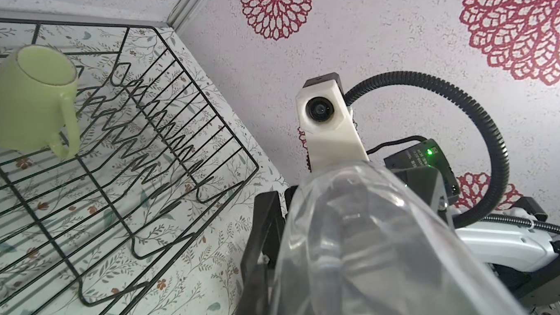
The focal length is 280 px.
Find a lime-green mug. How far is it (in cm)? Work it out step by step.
Location: (27, 105)
Endpoints: (24, 151), (42, 45)
Size in the image = sqrt((42 - 24)^2 + (151 - 45)^2) = 108 px
True size: about 12.2 cm
Depth = focal length * true size / size in the image = 280 * 12.2 / 108 = 31.6 cm
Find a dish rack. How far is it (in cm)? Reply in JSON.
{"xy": [24, 228], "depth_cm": 31.2}
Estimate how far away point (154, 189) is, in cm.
45.8
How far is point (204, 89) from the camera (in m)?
0.717
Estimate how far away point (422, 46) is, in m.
0.651
